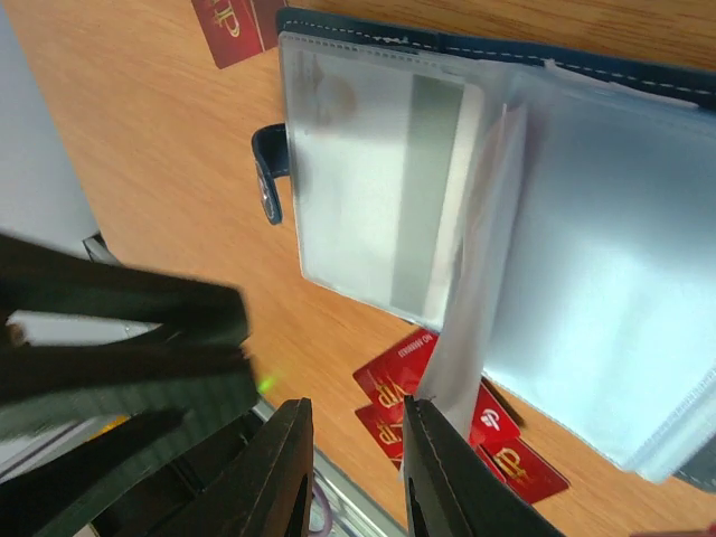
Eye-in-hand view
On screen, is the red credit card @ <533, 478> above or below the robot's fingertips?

below

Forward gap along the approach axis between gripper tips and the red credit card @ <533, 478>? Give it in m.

about 0.050m

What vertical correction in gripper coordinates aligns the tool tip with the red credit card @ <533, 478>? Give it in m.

0.081m down

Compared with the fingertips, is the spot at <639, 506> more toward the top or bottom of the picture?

bottom

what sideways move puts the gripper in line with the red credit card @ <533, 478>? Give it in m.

0.070m to the right

